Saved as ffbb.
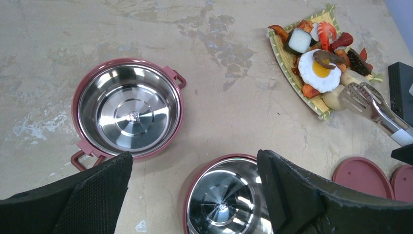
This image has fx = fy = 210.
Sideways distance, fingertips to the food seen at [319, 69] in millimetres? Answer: right: 225 mm
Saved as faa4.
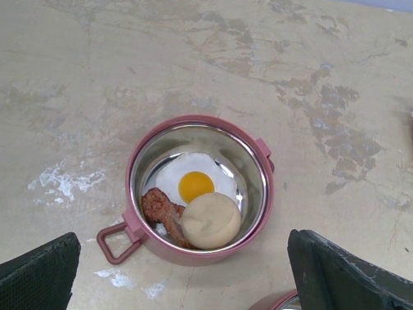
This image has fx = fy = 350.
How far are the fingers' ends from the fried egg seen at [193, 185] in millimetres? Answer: about 238 mm
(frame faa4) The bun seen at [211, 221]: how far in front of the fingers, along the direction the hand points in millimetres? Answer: about 110 mm
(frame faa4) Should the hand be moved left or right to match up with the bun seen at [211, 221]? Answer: right
